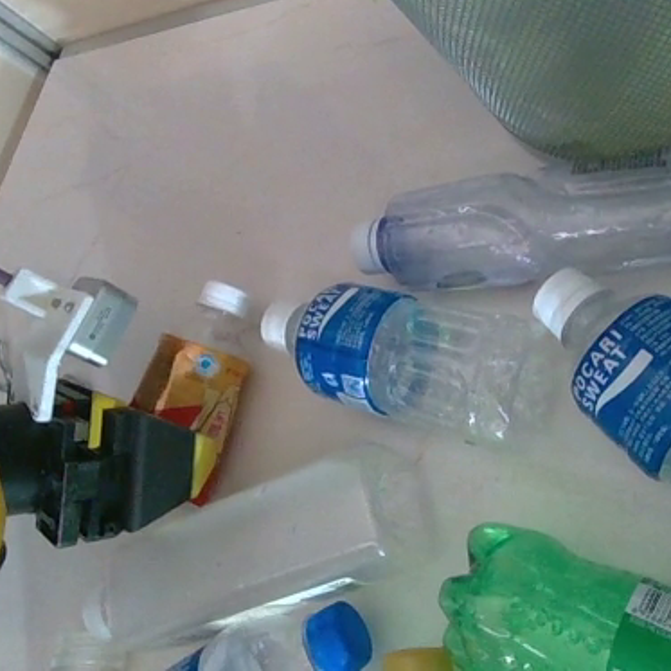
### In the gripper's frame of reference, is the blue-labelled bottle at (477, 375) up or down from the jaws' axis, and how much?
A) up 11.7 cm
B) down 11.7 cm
B) down 11.7 cm

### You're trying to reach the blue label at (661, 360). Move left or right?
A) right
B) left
A) right

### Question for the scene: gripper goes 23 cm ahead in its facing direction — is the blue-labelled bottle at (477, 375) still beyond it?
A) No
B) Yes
A) No

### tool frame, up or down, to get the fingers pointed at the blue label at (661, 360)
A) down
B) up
A) down

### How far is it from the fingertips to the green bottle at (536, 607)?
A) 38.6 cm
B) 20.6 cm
B) 20.6 cm

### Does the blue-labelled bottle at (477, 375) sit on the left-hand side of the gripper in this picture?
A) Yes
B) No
B) No

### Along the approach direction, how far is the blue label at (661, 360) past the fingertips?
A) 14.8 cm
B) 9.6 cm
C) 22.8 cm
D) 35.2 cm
A) 14.8 cm

